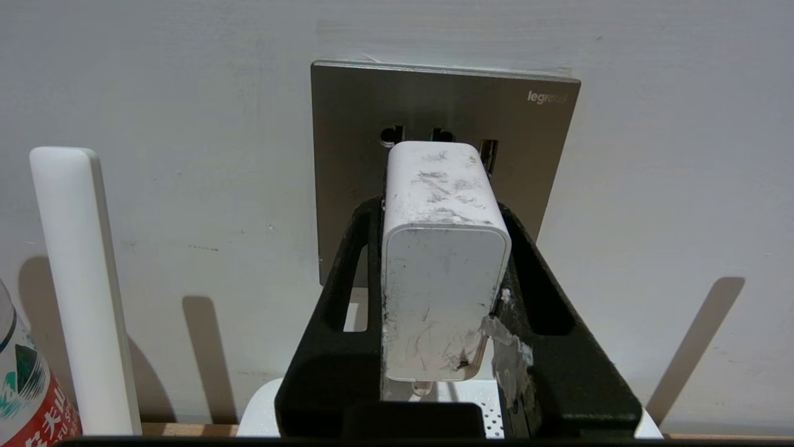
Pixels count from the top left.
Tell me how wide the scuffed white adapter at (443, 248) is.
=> 3.1cm
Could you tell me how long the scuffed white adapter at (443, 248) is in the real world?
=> 7.2cm
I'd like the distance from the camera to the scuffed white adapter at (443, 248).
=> 9.6cm
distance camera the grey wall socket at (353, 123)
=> 13.2cm
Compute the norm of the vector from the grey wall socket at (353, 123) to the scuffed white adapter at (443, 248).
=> 5.9cm
